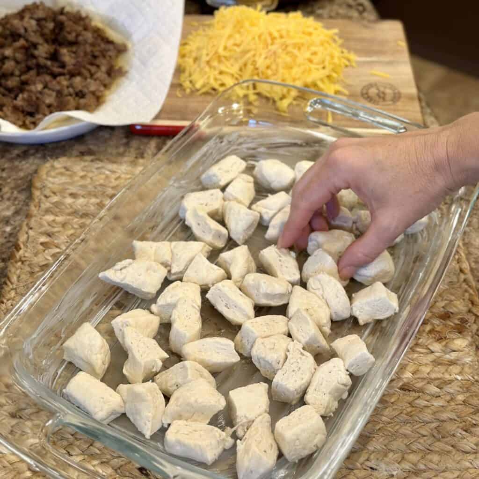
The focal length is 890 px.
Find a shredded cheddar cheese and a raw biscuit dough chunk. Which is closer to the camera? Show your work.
Shredded cheddar cheese: at (263, 55), depth ≈ 93.8 cm
Raw biscuit dough chunk: at (136, 277), depth ≈ 72.2 cm
Compare the depths: 72.2 < 93.8
Closer: raw biscuit dough chunk
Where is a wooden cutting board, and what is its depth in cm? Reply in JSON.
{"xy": [357, 80], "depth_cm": 97.8}
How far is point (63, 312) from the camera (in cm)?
71.3
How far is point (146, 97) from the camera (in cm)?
92.1
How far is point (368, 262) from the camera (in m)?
0.72
